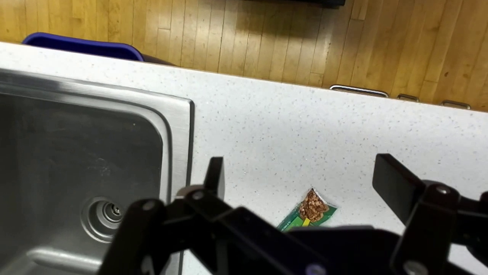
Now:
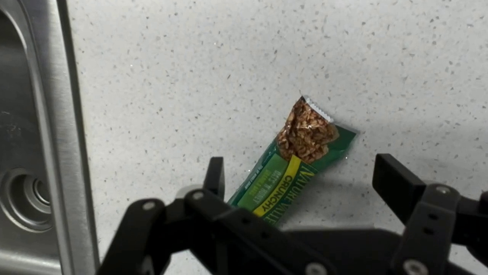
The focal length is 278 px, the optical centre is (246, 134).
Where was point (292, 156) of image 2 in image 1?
[306, 218]
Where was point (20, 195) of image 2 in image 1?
[94, 216]
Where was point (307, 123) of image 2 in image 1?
[314, 202]
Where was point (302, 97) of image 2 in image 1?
[312, 188]
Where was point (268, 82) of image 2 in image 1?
[295, 178]
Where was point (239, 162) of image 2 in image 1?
[275, 216]
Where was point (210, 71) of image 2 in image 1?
[266, 170]
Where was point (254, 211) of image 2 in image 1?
hidden
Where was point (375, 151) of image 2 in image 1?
[345, 216]
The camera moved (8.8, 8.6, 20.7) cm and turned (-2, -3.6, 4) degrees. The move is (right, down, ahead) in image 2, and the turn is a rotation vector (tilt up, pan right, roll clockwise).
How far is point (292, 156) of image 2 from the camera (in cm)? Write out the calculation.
Same point in image 1: (306, 218)
Lens distortion: small
Without the rotation = (306, 218) rotated by (2, 3.6, -4) degrees = (329, 204)
Parallax in y = 204 − 156 = 48 px
Pixels from centre = 204 − 134 = 70 px
Depth = (focal length × move down − pixels from centre × move ahead) / parallax = (278 × 8.6 − 70 × 20.7) / 48 = (2390.8 − 1449) / 48 = 941.8 / 48 = 19.6 cm
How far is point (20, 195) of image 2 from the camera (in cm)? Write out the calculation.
Same point in image 1: (94, 216)
Lens distortion: small
Without the rotation = (94, 216) rotated by (2, 3.6, -4) degrees = (123, 213)
Parallax in x = 123 − 20 = 103 px
Pixels from centre = 123 − 246 = -123 px
Depth = (focal length × move right − pixels from centre × move ahead) / parallax = (278 × 8.8 − (-123) × 20.7) / 103 = (2446.4 − (-2546.1)) / 103 = 4992.5 / 103 = 48.5 cm
